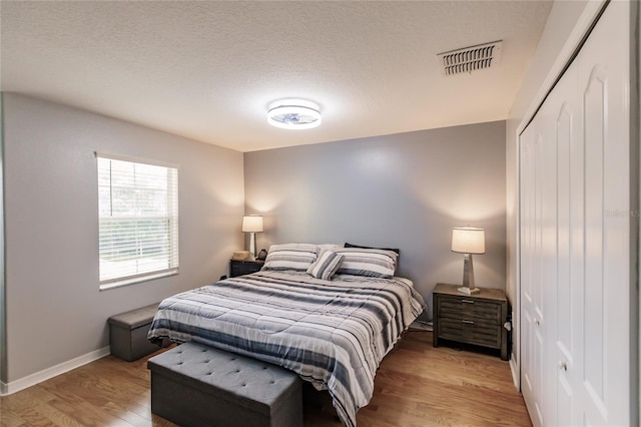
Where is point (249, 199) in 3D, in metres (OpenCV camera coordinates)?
(-1.16, -0.22, 4.82)

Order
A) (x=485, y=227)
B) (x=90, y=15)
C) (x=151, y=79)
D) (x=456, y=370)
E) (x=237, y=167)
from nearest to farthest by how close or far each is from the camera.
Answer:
(x=90, y=15) < (x=151, y=79) < (x=456, y=370) < (x=485, y=227) < (x=237, y=167)

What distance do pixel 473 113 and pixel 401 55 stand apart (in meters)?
1.52

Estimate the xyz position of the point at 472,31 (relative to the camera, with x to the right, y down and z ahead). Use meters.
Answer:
(0.85, -1.02, 1.65)

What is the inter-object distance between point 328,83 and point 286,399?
2.18 m

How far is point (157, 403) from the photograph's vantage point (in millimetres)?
2033

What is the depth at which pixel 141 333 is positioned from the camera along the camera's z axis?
9.54 feet

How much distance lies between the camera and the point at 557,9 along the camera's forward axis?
1359 millimetres

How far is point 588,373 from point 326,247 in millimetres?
3028

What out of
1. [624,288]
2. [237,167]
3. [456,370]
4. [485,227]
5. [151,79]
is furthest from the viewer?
[237,167]

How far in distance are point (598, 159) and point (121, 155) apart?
373cm

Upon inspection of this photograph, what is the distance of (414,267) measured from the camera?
361 cm

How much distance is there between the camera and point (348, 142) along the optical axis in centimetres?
401

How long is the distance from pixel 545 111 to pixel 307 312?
1.98 meters

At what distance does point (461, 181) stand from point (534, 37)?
73.0 inches

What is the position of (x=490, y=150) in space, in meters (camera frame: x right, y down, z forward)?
(1.88, -0.69, 3.23)

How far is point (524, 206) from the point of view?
209 centimetres

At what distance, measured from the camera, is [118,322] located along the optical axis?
2.89 meters

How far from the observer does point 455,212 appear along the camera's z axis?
3.42 metres

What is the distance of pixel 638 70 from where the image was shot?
706mm

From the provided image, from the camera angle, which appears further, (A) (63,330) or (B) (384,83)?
(A) (63,330)

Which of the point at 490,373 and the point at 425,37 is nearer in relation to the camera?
the point at 425,37

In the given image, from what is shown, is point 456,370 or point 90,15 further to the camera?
point 456,370
